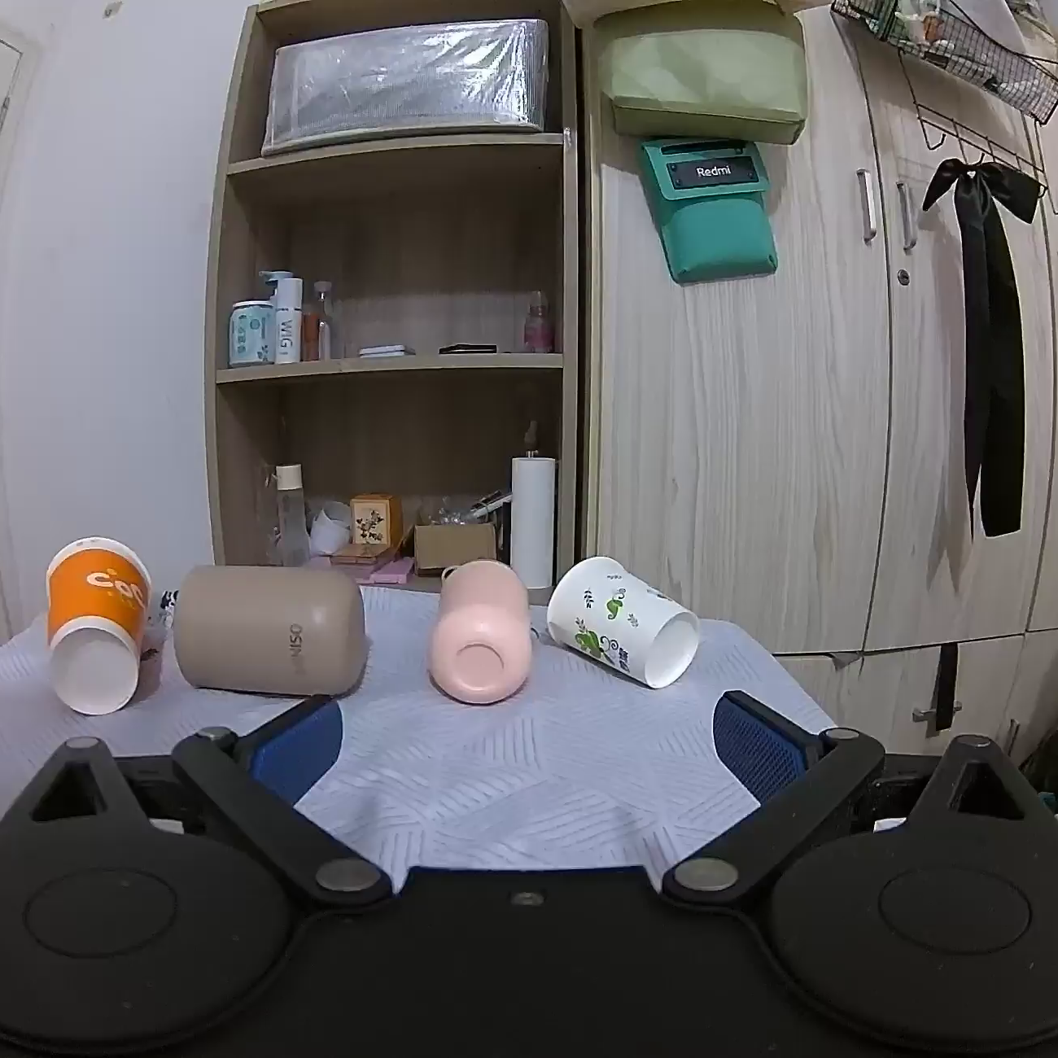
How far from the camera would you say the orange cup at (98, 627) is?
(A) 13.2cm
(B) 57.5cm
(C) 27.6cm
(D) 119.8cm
(C) 27.6cm
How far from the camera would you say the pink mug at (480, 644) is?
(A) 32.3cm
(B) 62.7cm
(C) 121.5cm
(A) 32.3cm
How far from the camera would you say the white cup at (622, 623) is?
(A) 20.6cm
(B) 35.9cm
(B) 35.9cm
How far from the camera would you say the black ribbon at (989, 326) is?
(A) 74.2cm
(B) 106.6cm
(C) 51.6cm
(C) 51.6cm
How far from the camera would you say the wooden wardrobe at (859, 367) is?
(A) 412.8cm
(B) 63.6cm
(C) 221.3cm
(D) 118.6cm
(B) 63.6cm
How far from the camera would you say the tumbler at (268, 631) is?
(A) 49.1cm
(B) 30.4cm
(B) 30.4cm
